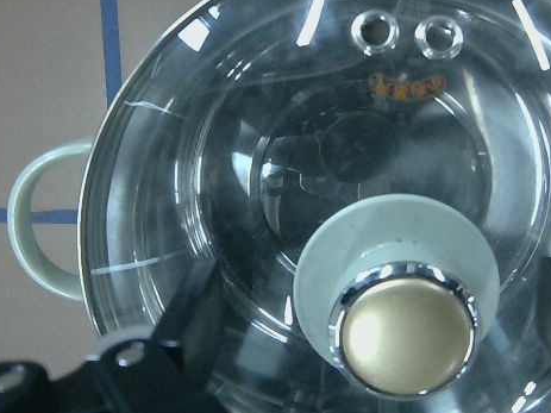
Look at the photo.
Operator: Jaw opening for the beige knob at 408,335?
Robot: 0.038 m
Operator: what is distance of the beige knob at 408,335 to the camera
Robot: 0.155 m
